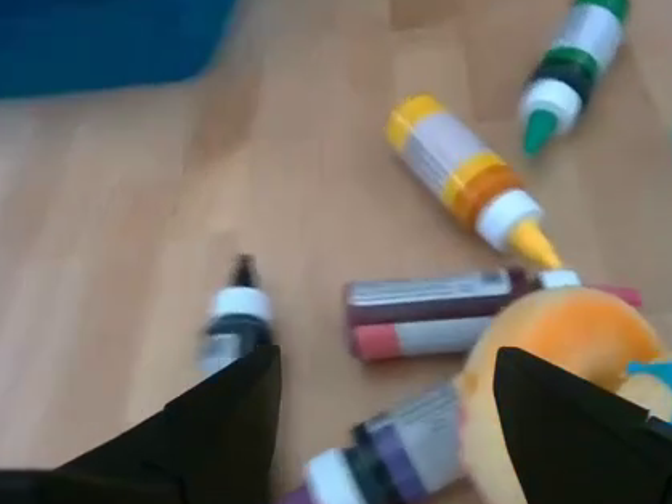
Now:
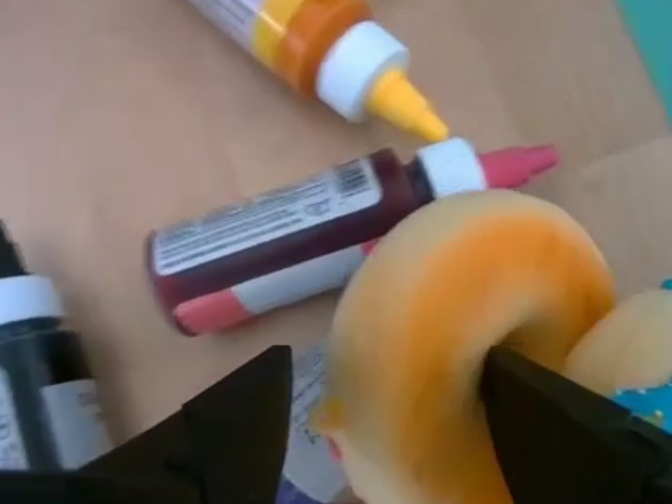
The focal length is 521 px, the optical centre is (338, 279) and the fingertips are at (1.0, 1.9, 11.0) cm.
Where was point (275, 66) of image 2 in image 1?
[453, 207]
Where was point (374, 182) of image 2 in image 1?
[506, 280]
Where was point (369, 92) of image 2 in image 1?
[511, 231]
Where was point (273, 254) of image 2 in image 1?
[429, 309]
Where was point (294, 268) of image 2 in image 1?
[440, 323]
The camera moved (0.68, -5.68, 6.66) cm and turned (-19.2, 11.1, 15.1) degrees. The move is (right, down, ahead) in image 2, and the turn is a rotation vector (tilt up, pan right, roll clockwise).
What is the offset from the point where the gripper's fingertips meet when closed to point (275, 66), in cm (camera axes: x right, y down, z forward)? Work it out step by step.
In image 1: (453, 207)
Lens distortion: small
Corrected for the turn = (453, 207) rotated by (19.2, -11.1, -15.1) degrees = (308, 0)
Parallax in y = 0 - 66 = -66 px
Pixels from centre = 0 - 279 = -279 px
Depth = (focal length * move down - pixels from centre * move ahead) / parallax = (521 * (-5.68) - (-279) * 6.66) / (-66) = (-2959.28 - (-1858.14)) / (-66) = -1101.14 / (-66) = 16.7 cm
Right of the camera = (x - centre x) * depth / focal length = (275 - 338) * 16.7 / 521 = -2.0 cm
Down from the camera = (y - centre y) * depth / focal length = (66 - 279) * 16.7 / 521 = -6.8 cm
Offset = (right, down, depth) - fingertips = (-2.0, -6.8, 16.7) - (1.0, 1.9, 11.0) = (-3.0, -8.7, 5.7) cm
If I closed now, would that point be between the fingertips? no
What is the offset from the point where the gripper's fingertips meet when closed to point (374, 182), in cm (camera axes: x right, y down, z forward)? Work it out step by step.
In image 1: (506, 280)
Lens distortion: small
Corrected for the turn = (506, 280) rotated by (19.2, -11.1, -15.1) degrees = (379, 71)
Parallax in y = 71 - 182 = -111 px
Pixels from centre = 71 - 279 = -208 px
Depth = (focal length * move down - pixels from centre * move ahead) / parallax = (521 * (-5.68) - (-208) * 6.66) / (-111) = (-2959.28 - (-1385.28)) / (-111) = -1574 / (-111) = 14.2 cm
Right of the camera = (x - centre x) * depth / focal length = (374 - 338) * 14.2 / 521 = 1.0 cm
Down from the camera = (y - centre y) * depth / focal length = (182 - 279) * 14.2 / 521 = -2.6 cm
Offset = (right, down, depth) - fingertips = (1.0, -2.6, 14.2) - (1.0, 1.9, 11.0) = (0.0, -4.5, 3.2) cm
If I closed now, would that point be between the fingertips? no
